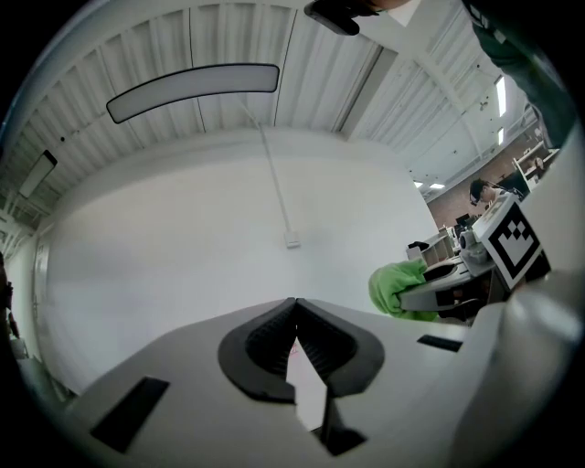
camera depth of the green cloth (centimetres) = 15
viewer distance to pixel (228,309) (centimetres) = 59
